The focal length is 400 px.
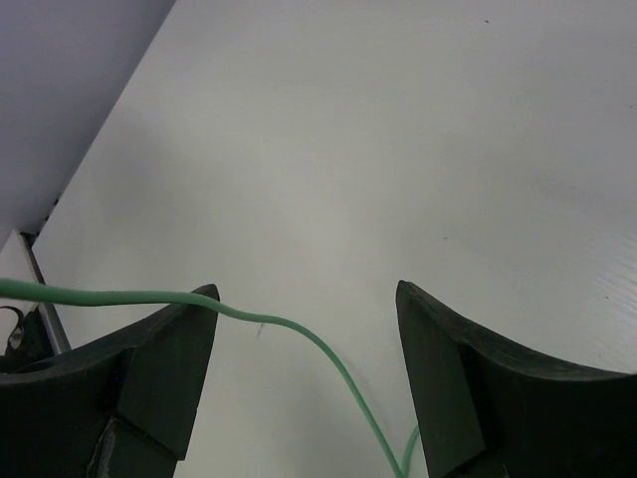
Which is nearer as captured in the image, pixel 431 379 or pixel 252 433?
pixel 431 379

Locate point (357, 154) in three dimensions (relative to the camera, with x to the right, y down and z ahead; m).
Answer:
(0.027, -0.064, 0.289)

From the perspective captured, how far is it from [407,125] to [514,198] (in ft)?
0.30

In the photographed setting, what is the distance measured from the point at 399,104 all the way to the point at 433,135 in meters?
0.04

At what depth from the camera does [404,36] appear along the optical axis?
0.972 ft

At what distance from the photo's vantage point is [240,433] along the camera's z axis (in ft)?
0.91

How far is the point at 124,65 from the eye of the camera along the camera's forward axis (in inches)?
23.16

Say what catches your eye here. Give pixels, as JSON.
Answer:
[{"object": "cable", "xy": [316, 340]}]

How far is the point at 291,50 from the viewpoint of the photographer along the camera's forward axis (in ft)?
1.20

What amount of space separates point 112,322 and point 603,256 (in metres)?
0.42

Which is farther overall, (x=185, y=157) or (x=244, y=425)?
(x=185, y=157)

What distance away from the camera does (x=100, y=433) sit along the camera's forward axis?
0.07 meters

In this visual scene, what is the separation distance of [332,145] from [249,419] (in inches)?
8.28

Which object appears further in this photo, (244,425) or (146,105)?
(146,105)

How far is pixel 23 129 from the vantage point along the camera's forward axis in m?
0.55

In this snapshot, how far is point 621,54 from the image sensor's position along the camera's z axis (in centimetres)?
21.0

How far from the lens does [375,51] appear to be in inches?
12.12

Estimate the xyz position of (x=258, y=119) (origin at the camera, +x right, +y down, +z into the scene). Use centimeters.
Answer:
(-5.8, -11.4, 36.4)
